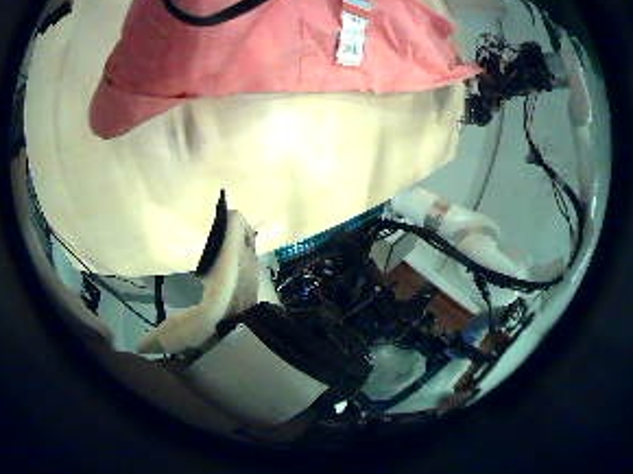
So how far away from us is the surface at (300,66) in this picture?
approximately 0.099 m
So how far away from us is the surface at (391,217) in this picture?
approximately 0.510 m
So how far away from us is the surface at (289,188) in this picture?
approximately 0.221 m
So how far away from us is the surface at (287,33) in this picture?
approximately 0.066 m
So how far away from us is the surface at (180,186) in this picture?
approximately 0.151 m
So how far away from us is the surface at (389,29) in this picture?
approximately 0.083 m
